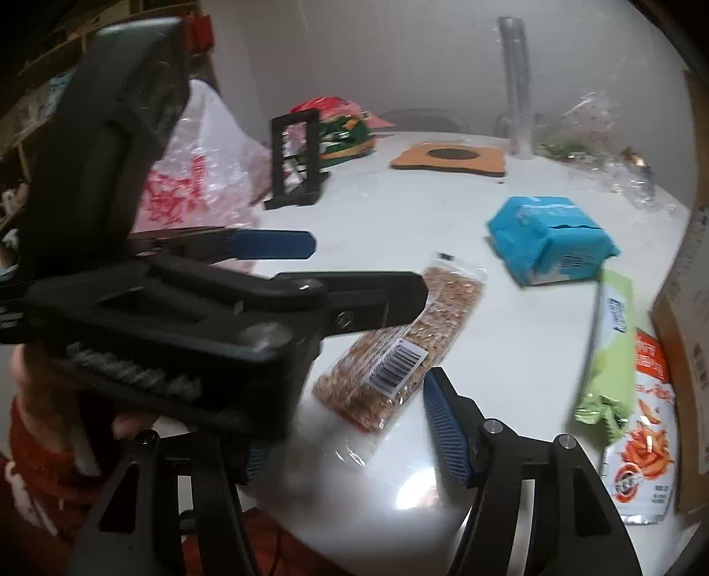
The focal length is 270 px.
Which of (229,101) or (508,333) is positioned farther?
(229,101)

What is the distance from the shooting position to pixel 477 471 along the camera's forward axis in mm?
61

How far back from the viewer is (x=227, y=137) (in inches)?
11.59

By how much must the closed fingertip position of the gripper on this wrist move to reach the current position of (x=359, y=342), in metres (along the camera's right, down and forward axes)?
(0.002, -0.014, 0.022)

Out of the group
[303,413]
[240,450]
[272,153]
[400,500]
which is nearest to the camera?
[240,450]

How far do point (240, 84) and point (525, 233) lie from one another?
172.2cm

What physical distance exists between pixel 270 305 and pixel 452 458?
3.00 inches

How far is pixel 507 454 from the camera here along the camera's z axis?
6.1 centimetres

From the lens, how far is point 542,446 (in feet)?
0.212

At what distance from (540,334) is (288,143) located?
388 mm

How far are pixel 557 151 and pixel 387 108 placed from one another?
0.897 meters

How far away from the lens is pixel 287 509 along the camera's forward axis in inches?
3.62

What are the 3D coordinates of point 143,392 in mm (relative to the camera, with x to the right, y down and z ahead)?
(-45, 19, 43)

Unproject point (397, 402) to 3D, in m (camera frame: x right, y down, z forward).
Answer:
(0.021, 0.048, 0.122)

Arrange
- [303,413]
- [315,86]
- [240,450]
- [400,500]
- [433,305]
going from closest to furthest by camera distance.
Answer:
[240,450], [400,500], [303,413], [433,305], [315,86]

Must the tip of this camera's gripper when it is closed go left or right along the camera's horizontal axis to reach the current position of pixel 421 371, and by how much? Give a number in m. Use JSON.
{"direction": "right", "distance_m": 0.033}

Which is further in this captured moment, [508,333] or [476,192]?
[476,192]

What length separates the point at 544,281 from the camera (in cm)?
15.7

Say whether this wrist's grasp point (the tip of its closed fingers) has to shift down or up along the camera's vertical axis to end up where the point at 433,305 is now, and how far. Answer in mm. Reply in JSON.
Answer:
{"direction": "up", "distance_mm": 34}

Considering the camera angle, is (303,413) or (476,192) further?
(476,192)

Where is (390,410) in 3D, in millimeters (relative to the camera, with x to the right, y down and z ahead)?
(17, 51, 120)

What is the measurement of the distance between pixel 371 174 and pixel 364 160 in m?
0.110

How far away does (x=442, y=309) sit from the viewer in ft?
0.504

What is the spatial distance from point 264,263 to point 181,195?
107 mm

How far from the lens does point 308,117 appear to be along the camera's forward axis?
31.6cm

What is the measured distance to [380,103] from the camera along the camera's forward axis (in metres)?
1.010

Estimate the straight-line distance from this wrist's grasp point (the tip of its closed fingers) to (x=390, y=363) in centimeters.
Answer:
2.0
